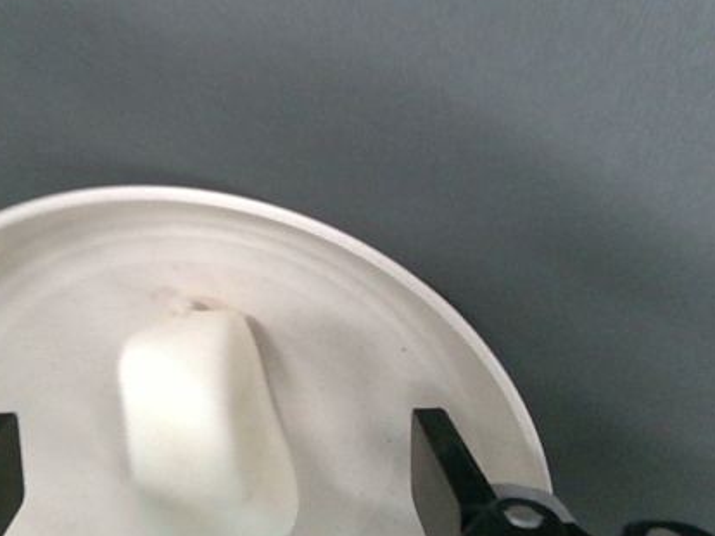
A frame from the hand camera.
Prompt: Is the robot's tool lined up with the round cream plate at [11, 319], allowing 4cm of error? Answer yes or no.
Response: no

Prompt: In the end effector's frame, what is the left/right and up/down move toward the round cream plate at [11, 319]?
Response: left by 61mm, up by 26mm

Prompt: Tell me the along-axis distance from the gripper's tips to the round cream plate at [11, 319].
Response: about 29mm

